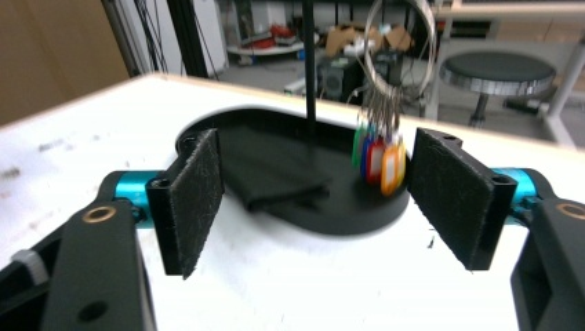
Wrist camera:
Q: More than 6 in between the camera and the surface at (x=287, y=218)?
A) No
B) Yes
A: B
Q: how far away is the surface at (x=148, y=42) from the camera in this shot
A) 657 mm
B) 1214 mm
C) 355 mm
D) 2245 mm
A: B
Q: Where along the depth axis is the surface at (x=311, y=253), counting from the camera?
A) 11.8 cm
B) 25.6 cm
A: B
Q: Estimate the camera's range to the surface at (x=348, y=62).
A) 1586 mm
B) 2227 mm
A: A
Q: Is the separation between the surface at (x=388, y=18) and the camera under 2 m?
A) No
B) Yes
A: A
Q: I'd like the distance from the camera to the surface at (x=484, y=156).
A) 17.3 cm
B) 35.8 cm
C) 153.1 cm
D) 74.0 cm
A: B
